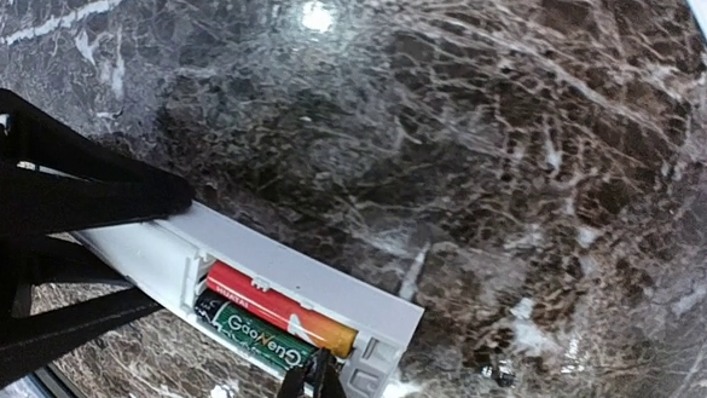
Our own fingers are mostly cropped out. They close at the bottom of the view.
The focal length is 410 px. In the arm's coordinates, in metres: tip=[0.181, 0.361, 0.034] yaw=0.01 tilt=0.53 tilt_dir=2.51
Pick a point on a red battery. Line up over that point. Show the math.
Red battery: pixel (305, 323)
Where the gripper would land: (346, 336)
Offset right in the image ≈ -0.003 m
Offset up in the image ≈ 0.015 m
Image right, in the arm's axes = (cos(yaw), sin(yaw)) = (cos(0.01), sin(0.01)) = (1.000, 0.010)
Image up, in the arm's axes = (-sin(yaw), cos(yaw)) = (-0.010, 1.000)
Move = offset right × image right + offset up × image up = -0.003 × (1.000, 0.010) + 0.015 × (-0.010, 1.000) = (-0.003, 0.015) m
Goal = tip + move = (0.181, 0.361) + (-0.003, 0.015) = (0.178, 0.376) m
Length of the move = √((-0.003)² + 0.015²) = 0.015 m
Lined up before the move (within 0.02 m)? 0.015 < 0.02, so yes
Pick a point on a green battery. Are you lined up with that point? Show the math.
Green battery: pixel (276, 347)
Where the gripper would land: (346, 336)
Offset right in the image ≈ -0.011 m
Offset up in the image ≈ 0.007 m, ignoring height (the point only appears below the landing spot because of the viewpoint)
Image right, in the arm's axes = (cos(yaw), sin(yaw)) = (cos(0.01), sin(0.01)) = (1.000, 0.010)
Image up, in the arm's axes = (-sin(yaw), cos(yaw)) = (-0.010, 1.000)
Move = offset right × image right + offset up × image up = -0.011 × (1.000, 0.010) + 0.007 × (-0.010, 1.000) = (-0.011, 0.007) m
Goal = tip + move = (0.181, 0.361) + (-0.011, 0.007) = (0.170, 0.368) m
Length of the move = √((-0.011)² + 0.007²) = 0.013 m
Lined up (within 0.02 m)? 0.013 < 0.02, so yes
